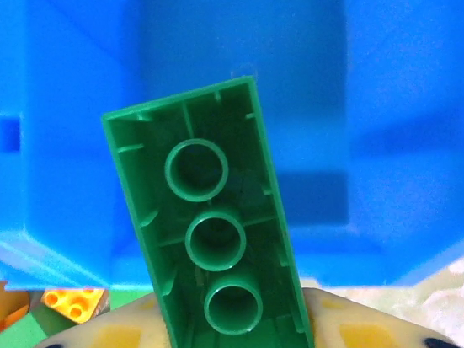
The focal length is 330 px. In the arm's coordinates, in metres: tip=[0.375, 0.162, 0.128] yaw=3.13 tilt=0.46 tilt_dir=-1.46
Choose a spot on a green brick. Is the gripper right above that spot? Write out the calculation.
Green brick: pixel (217, 244)
Where the gripper would land: (242, 306)
Offset right in the image ≈ -0.006 m
Offset up in the image ≈ 0.019 m
Image right, in the arm's axes = (cos(yaw), sin(yaw)) = (cos(3.13), sin(3.13)) = (-1.000, 0.012)
Image up, in the arm's axes = (-sin(yaw), cos(yaw)) = (-0.012, -1.000)
Move = offset right × image right + offset up × image up = -0.006 × (-1.000, 0.012) + 0.019 × (-0.012, -1.000) = (0.006, -0.019) m
Target = tip + move = (0.375, 0.162) + (0.006, -0.019) = (0.381, 0.143) m
Length of the move = √(0.006² + (-0.019)²) = 0.01992 m
Lined up (within 0.02 m)? 0.01992 < 0.02, so yes
